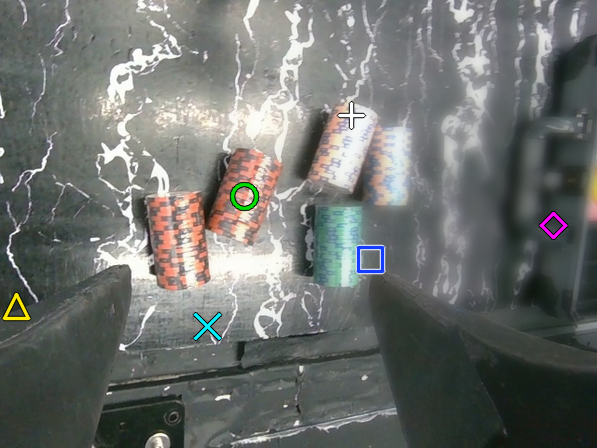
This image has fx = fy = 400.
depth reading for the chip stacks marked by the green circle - 291mm
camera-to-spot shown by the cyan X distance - 329mm
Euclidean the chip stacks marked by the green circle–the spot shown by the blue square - 165mm
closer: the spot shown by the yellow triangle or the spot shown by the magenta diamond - the spot shown by the yellow triangle
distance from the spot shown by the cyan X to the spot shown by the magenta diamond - 411mm
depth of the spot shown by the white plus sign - 330mm
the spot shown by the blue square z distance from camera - 403mm
